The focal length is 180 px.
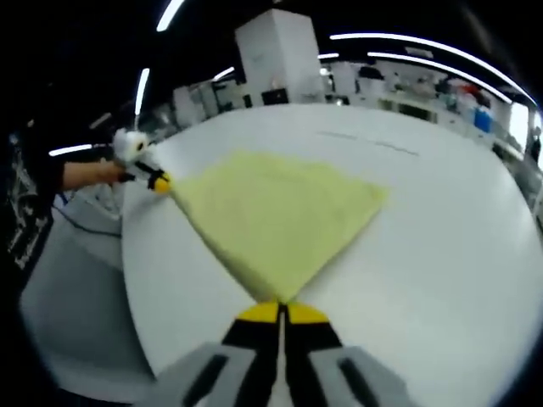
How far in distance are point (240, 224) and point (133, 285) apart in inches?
7.11

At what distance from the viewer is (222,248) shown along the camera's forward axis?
0.20 meters

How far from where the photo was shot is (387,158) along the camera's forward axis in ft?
0.99

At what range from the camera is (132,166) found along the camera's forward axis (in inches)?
11.46

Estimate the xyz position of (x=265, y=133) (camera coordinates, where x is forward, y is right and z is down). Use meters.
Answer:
(0.550, -0.045, -0.295)

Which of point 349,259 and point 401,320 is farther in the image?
point 349,259

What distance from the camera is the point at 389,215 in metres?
0.19

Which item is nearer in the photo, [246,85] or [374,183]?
[374,183]

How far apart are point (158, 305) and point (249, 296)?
113 mm

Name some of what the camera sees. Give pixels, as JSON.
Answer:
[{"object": "white pillar", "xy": [280, 55]}]

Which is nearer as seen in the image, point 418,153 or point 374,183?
point 374,183

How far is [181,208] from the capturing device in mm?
288

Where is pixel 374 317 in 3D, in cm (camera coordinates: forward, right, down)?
(11.3, 7.7, 7.8)

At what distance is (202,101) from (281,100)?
14.072ft

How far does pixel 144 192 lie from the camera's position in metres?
0.41

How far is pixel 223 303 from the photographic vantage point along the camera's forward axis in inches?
5.83

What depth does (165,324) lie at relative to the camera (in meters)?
0.13
